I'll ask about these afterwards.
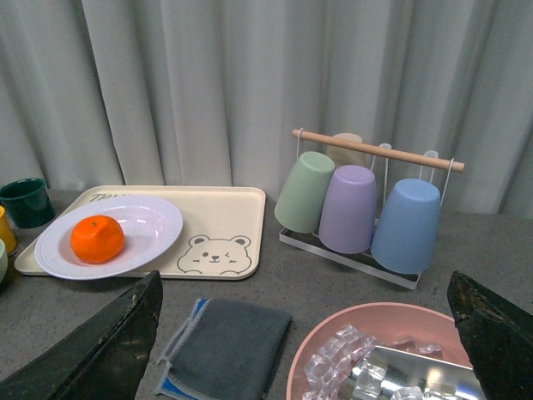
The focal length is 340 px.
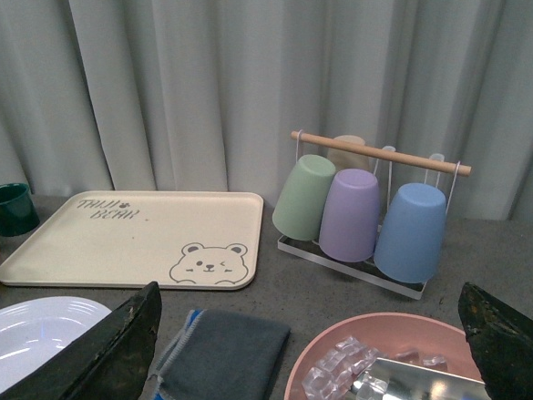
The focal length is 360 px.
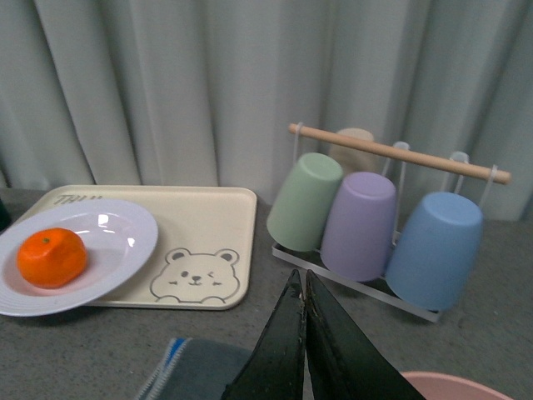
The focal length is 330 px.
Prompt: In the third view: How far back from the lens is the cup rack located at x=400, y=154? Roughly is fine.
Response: 39 centimetres

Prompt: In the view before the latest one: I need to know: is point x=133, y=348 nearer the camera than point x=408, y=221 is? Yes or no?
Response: Yes

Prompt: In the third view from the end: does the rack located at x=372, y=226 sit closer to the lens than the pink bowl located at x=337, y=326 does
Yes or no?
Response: No

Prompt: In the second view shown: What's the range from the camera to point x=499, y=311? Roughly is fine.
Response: 8 centimetres

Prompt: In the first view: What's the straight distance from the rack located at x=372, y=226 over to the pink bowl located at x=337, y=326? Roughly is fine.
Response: 18 centimetres

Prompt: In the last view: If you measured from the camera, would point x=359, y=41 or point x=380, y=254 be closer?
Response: Point x=380, y=254

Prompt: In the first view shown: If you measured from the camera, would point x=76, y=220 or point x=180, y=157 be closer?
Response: Point x=76, y=220

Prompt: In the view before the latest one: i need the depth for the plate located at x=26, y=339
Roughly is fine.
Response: 42 centimetres

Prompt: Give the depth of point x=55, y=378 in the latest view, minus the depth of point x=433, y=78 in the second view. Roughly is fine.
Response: -26 centimetres

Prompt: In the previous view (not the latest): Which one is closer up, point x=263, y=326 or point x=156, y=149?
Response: Point x=263, y=326

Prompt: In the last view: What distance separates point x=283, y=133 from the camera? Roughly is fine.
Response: 51 centimetres

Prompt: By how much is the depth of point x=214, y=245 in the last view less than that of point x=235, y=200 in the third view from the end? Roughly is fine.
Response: 20 centimetres

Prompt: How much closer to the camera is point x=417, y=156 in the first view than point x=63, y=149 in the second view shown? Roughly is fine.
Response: 22 centimetres

